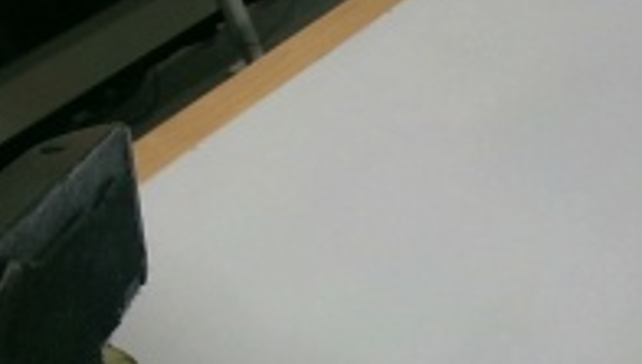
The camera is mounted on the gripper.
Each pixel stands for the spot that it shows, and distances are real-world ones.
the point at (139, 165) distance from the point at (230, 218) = 15.6 cm.
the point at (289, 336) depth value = 32.3 cm.
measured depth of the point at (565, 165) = 35.5 cm.
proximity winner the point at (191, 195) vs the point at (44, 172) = The point at (44, 172).
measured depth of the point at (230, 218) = 41.3 cm.
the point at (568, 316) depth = 28.0 cm.
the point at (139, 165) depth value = 54.1 cm.
